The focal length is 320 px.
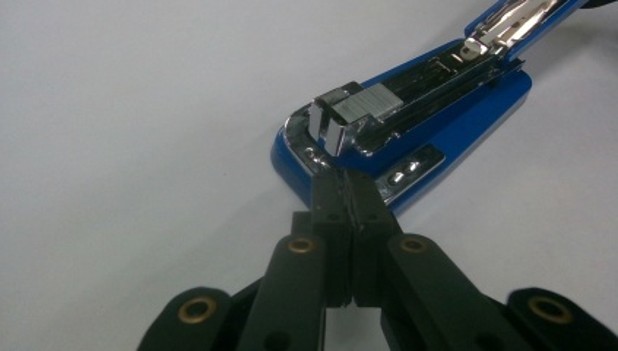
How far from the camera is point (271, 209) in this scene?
0.124 metres

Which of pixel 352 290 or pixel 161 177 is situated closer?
pixel 352 290

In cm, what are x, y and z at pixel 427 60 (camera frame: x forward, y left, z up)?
(13.0, -4.9, 4.7)

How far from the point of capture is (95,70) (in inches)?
6.34

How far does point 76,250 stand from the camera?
0.363ft

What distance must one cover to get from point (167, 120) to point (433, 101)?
11.6cm

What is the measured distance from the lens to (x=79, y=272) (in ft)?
0.350

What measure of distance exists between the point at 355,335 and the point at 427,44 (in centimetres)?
16.6

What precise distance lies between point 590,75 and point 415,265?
0.652 ft

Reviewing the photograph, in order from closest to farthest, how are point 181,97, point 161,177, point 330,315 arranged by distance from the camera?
point 330,315 < point 161,177 < point 181,97

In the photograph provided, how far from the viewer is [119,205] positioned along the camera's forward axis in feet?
0.397

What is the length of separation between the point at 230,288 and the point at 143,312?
2.8 centimetres

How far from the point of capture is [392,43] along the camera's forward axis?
188mm

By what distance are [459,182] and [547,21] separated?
0.292ft

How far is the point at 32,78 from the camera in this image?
156mm

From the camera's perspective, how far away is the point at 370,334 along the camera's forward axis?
101mm

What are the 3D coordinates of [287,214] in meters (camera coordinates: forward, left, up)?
(0.123, 0.008, -0.015)

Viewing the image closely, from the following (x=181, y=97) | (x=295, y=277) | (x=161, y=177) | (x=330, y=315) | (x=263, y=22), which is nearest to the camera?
(x=295, y=277)

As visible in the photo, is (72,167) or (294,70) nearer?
(72,167)

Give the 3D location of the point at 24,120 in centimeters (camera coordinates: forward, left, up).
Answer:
(14.1, 12.8, 2.5)

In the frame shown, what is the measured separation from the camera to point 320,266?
0.208 feet

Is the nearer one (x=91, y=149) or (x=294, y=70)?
(x=91, y=149)

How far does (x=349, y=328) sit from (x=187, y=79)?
0.449 ft
